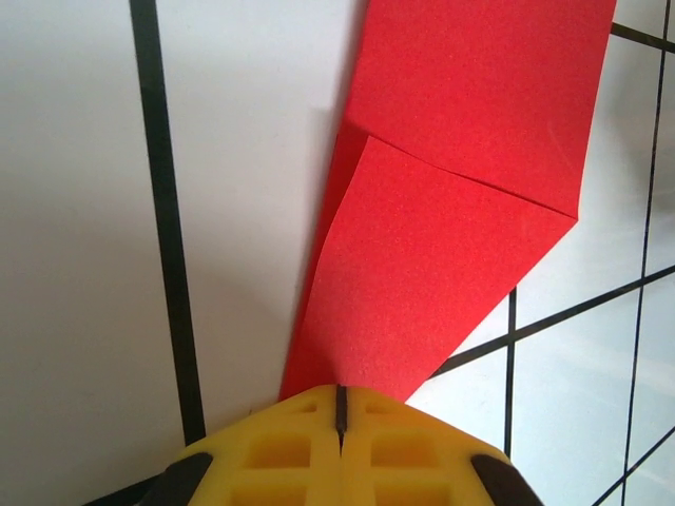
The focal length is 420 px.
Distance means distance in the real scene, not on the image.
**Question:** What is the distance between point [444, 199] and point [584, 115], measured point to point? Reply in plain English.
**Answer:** Somewhere around 7.5 centimetres.

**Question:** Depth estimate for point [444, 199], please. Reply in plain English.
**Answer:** I'd say 10.6 centimetres.

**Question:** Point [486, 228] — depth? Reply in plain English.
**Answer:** The depth is 11.7 centimetres.

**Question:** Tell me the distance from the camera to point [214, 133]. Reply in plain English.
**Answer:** About 7.4 centimetres.

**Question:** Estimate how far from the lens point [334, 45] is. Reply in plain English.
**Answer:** Approximately 8.5 centimetres.

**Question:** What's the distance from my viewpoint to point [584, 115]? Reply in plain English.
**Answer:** Roughly 14.1 centimetres from the viewpoint.

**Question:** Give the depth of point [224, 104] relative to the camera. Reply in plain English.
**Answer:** It's about 7.4 centimetres away.

